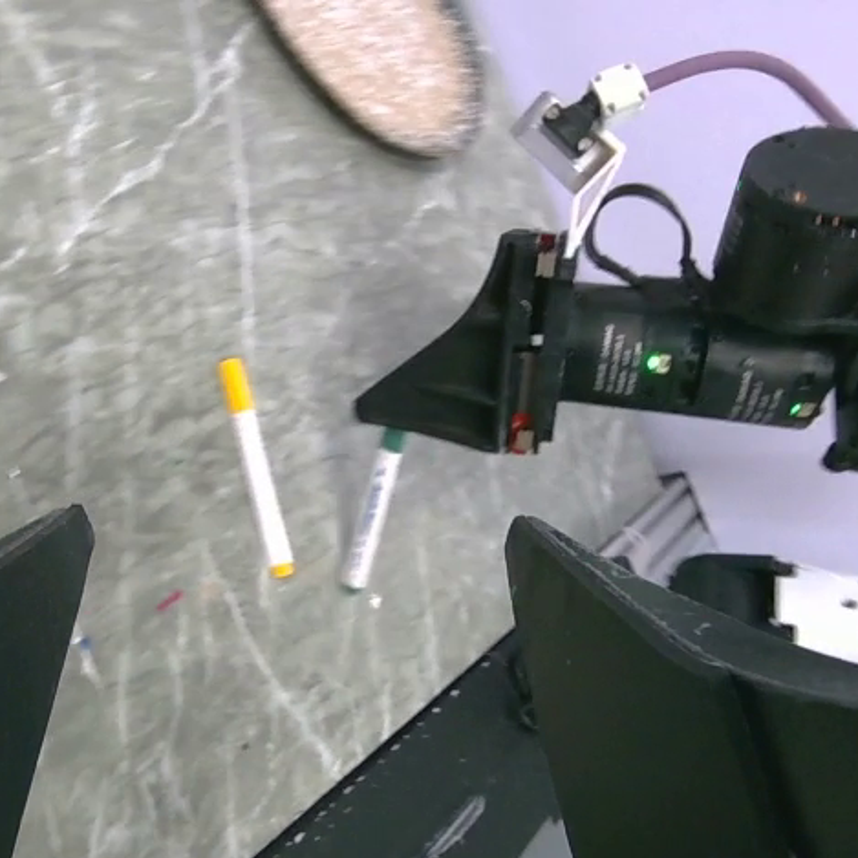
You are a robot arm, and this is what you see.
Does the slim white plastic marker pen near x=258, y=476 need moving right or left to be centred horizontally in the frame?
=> Right.
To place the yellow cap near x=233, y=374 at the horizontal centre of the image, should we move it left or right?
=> Right.
